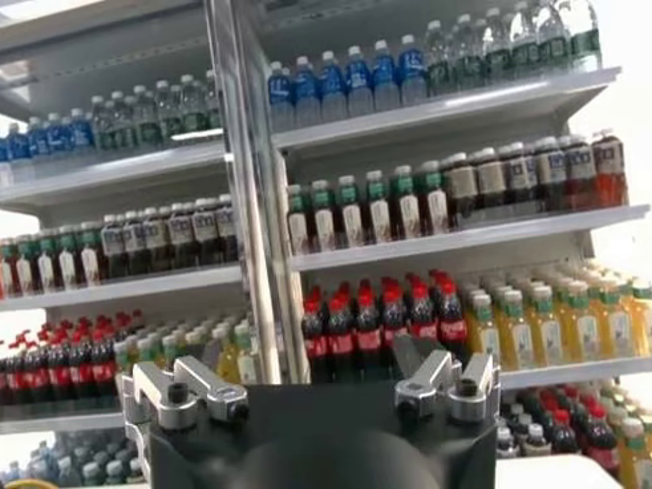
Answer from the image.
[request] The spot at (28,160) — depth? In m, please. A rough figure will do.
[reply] 1.29 metres.
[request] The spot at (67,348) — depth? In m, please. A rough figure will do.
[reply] 1.22 metres.
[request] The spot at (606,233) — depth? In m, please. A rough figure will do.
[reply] 1.39 metres.
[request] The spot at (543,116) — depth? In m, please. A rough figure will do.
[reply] 1.40 metres.
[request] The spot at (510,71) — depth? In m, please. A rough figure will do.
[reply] 1.18 metres.
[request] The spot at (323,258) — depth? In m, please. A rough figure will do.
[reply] 1.13 metres.
